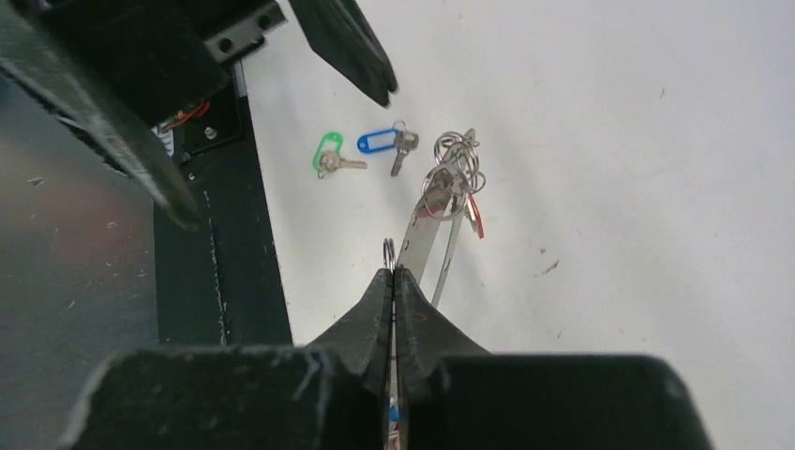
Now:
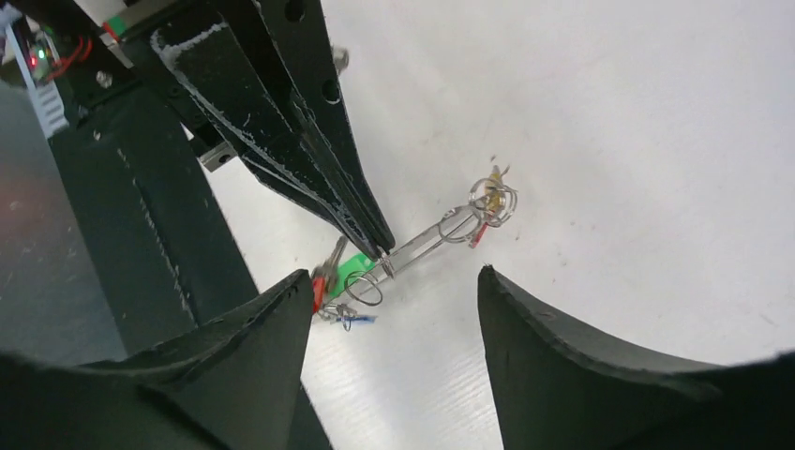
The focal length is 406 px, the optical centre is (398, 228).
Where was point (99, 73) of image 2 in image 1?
[208, 128]
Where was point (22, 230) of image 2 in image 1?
[109, 246]
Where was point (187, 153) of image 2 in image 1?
[260, 202]
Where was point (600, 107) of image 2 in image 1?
[659, 218]
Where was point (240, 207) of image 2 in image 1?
[294, 258]
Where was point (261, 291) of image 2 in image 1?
[295, 341]
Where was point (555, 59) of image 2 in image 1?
[615, 167]
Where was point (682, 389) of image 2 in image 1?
on the gripper
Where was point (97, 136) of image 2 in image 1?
[192, 177]
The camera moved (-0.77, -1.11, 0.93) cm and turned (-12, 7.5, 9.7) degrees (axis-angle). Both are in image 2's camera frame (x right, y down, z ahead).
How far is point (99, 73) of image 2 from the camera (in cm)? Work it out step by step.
In image 1: (208, 128)
Lens distortion: small
Corrected for the turn = (208, 128) rotated by (12, -7.5, -9.7) degrees = (97, 64)
Disparity in y = 64 - 73 = -9 px, too small to triangulate
Depth ~ 39.4 cm
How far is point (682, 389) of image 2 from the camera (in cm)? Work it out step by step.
In image 1: it moves with the camera, so can't triangulate
Depth ~ 4.3 cm
